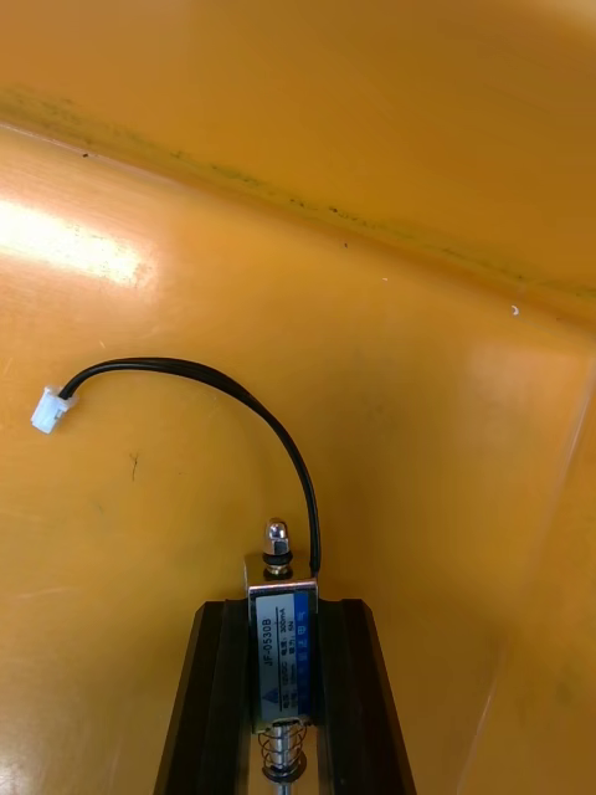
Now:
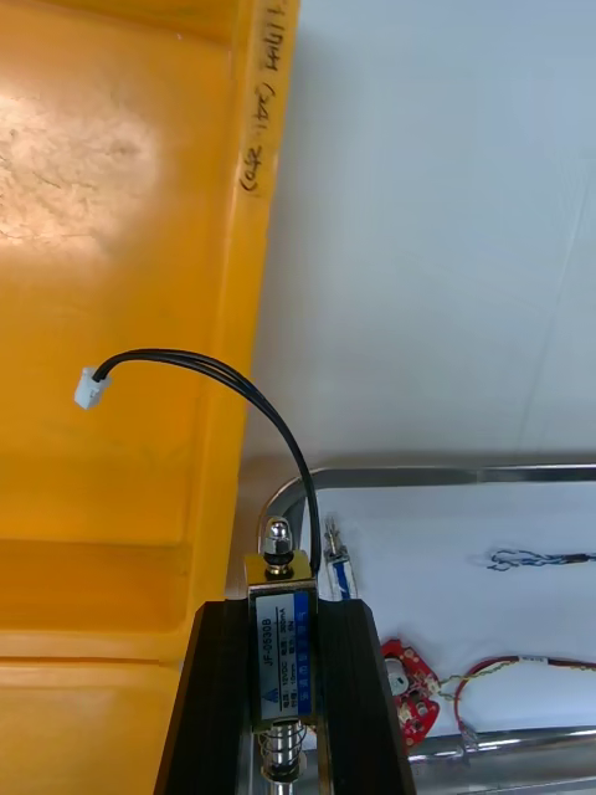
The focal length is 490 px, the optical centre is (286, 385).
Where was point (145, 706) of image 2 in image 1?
out of view
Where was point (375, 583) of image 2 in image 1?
out of view
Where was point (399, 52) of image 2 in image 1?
out of view
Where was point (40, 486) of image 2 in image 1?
out of view
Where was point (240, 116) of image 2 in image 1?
out of view
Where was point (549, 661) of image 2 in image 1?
out of view
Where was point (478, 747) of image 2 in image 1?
out of view
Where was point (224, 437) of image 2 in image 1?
out of view
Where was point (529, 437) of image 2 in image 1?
out of view
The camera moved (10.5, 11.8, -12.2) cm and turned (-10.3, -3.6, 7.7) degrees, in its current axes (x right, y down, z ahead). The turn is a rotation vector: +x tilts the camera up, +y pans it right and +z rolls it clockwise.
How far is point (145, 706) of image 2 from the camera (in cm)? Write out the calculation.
Same point in image 1: out of view, so can't triangulate
Depth by eye ~ 26.0 cm
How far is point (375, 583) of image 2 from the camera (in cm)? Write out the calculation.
Same point in image 1: out of view, so can't triangulate
Depth by eye ~ 31.6 cm
